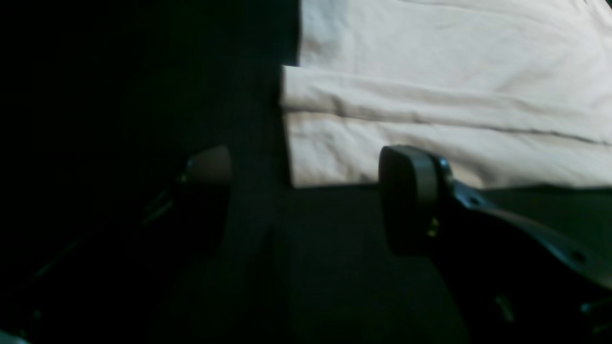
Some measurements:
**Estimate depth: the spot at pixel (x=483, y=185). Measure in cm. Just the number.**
24.7

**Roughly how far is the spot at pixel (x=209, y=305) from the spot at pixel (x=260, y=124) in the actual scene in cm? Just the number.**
14.5

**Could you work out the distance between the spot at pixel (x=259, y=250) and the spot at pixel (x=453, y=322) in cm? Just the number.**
16.5

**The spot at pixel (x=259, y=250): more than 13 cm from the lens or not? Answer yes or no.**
Yes

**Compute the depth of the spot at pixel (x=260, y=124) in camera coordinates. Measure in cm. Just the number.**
22.4

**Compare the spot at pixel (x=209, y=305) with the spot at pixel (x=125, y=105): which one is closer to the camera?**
spot at pixel (x=209, y=305)

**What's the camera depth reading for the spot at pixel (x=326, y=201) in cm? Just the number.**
21.6

